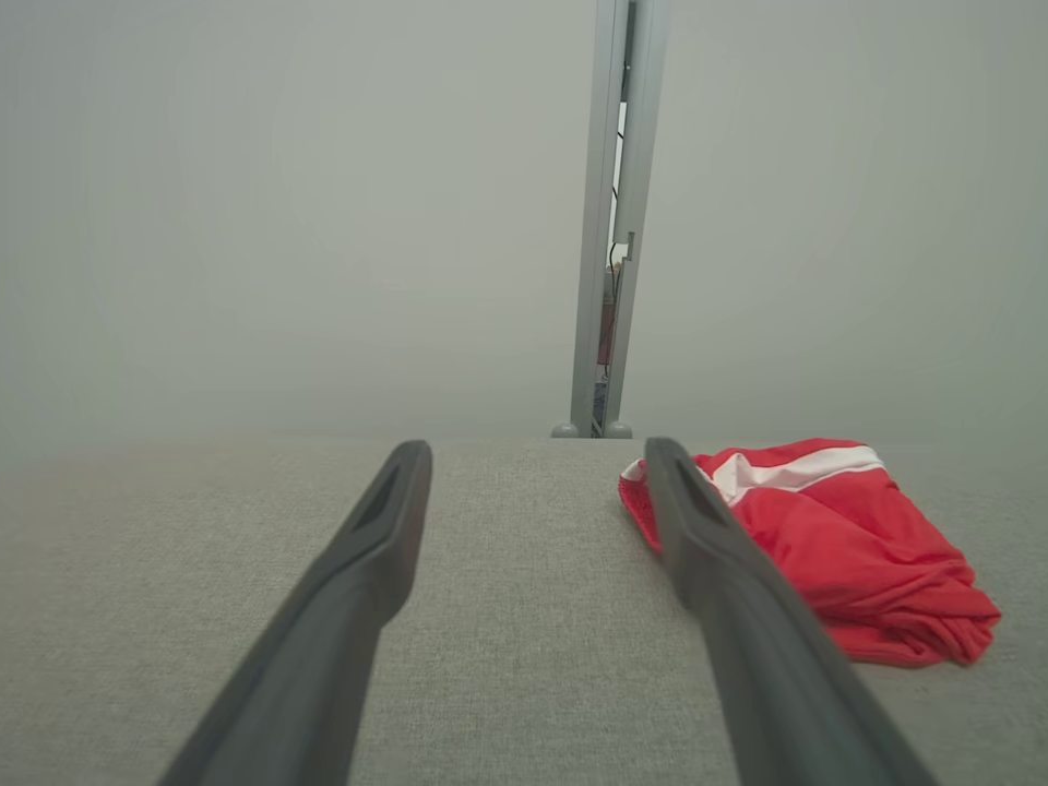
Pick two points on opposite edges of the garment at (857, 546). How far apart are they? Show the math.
Real span ≈ 14.3 cm
Opposite edges: (777, 446), (947, 658)
Apparent span = √((947 - 777)² + (658 - 446)²) = 272 px
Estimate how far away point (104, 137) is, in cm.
57.9
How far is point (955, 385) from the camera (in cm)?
73.3
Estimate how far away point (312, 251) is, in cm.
64.3
